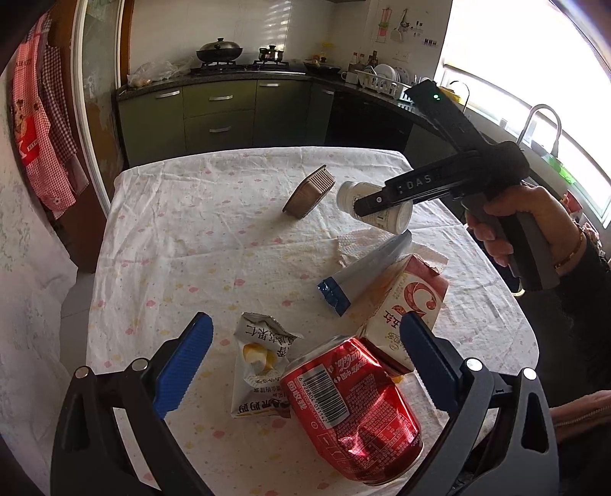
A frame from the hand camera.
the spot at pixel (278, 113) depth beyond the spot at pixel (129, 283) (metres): 1.194
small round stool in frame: no
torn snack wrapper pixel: (262, 366)
